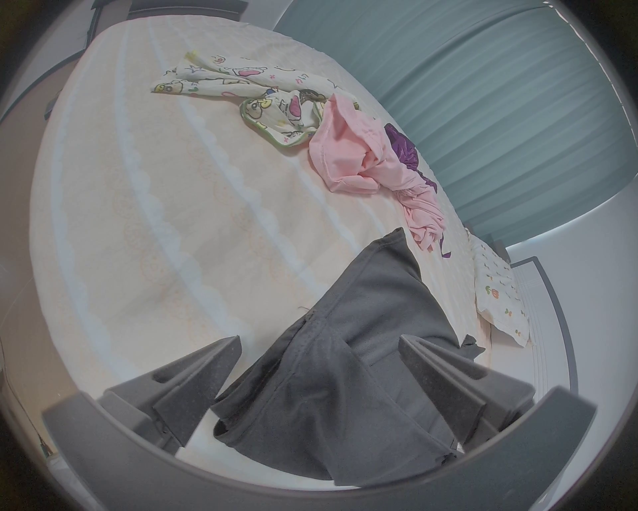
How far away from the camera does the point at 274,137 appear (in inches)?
6.85

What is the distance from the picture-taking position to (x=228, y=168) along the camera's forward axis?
14.2cm

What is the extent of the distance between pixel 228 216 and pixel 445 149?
158.0 cm

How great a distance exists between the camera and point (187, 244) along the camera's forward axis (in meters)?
0.10

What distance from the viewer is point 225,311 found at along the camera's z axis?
108 millimetres

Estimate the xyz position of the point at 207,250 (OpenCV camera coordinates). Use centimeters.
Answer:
(-8.1, -0.4, 11.3)

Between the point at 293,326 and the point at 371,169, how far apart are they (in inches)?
9.02

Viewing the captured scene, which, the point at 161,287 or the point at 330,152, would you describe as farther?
the point at 330,152

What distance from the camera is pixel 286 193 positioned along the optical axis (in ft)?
0.56

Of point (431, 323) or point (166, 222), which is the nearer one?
point (166, 222)

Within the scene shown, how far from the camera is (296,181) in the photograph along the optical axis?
0.18 meters

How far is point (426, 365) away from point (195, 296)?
0.14 metres

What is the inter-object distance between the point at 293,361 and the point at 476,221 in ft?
5.76

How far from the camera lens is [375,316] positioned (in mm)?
179

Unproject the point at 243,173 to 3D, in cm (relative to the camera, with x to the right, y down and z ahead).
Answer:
(-7.2, -7.9, 14.9)

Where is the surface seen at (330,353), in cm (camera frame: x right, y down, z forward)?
(1.0, 8.0, 13.0)

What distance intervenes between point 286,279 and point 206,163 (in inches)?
5.09

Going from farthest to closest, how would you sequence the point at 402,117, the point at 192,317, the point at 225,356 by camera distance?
the point at 402,117
the point at 192,317
the point at 225,356

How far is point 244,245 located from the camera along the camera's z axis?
0.431 ft

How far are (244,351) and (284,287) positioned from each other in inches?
2.29

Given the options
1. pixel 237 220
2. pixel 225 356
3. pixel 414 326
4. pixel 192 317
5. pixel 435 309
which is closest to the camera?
pixel 225 356

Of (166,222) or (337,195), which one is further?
(337,195)

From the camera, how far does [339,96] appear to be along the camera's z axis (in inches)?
7.63
